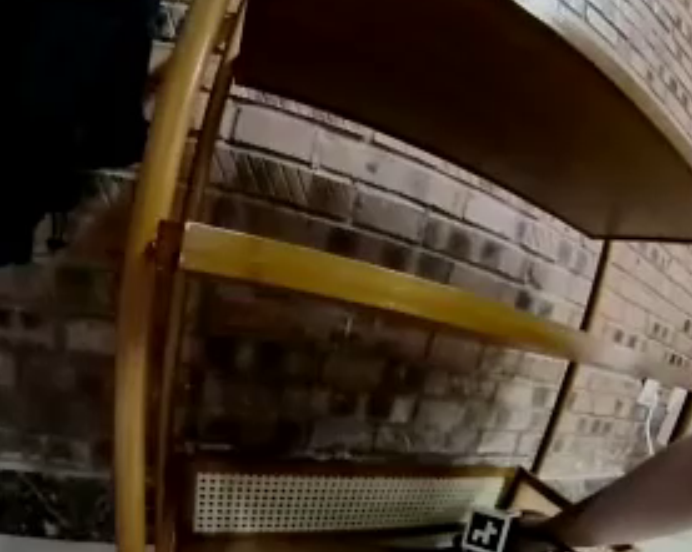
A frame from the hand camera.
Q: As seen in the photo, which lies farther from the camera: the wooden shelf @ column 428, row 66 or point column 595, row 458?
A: point column 595, row 458
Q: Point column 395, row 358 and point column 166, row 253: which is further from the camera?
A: point column 395, row 358
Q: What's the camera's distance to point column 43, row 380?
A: 435 mm
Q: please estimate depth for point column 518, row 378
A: 718 mm
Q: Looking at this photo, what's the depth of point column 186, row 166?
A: 495 mm
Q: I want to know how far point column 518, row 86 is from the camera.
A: 318 mm
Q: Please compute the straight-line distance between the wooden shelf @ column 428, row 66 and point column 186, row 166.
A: 321 mm
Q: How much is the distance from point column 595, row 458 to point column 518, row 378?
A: 487 mm
